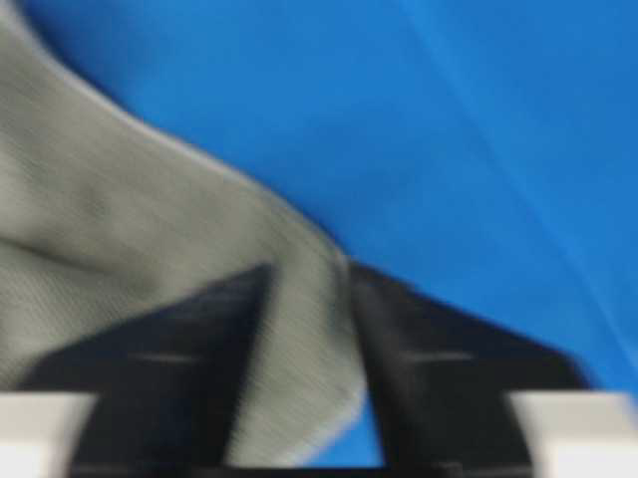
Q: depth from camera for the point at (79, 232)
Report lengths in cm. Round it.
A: 24 cm
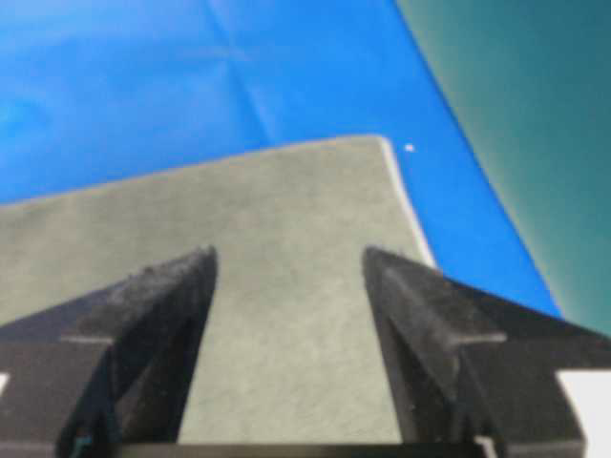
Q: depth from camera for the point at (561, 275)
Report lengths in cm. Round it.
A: 38 cm
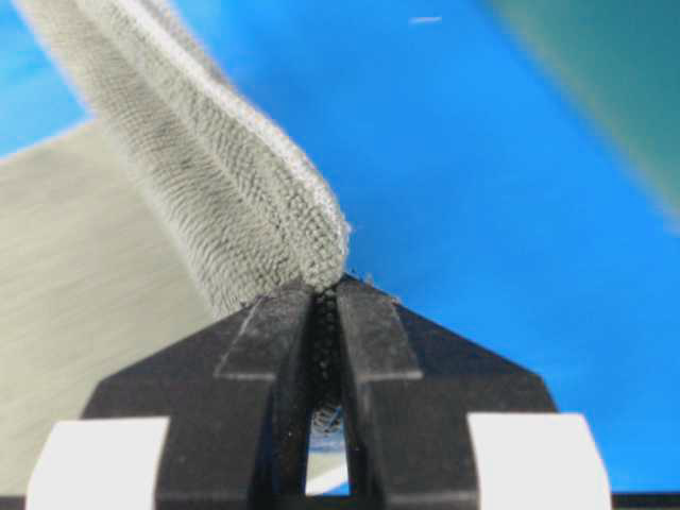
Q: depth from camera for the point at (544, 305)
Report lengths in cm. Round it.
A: 35 cm
